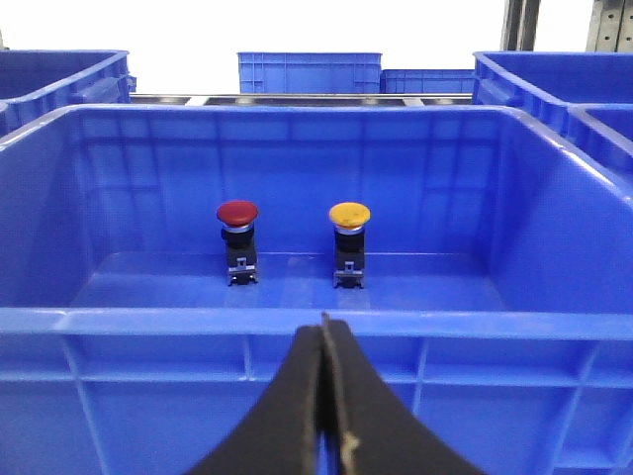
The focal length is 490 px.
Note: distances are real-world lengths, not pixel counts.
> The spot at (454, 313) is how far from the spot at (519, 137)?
The estimated distance from the spot at (454, 313) to the spot at (519, 137) is 28.9 cm.
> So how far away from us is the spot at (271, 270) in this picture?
From where the picture was taken, the spot at (271, 270) is about 50.5 cm away.
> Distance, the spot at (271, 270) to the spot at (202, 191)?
From the spot at (271, 270) to the spot at (202, 191) it is 10.7 cm.
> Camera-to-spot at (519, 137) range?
The distance from the camera to the spot at (519, 137) is 42.5 cm.
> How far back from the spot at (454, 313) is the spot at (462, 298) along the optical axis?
Along the depth axis, the spot at (462, 298) lies beyond the spot at (454, 313) by 27.7 cm.
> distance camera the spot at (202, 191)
Seen from the camera, the spot at (202, 191) lies at a depth of 49.6 cm.
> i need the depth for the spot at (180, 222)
The camera is separated from the spot at (180, 222) by 51.2 cm.
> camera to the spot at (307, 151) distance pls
The depth of the spot at (307, 151) is 47.6 cm.
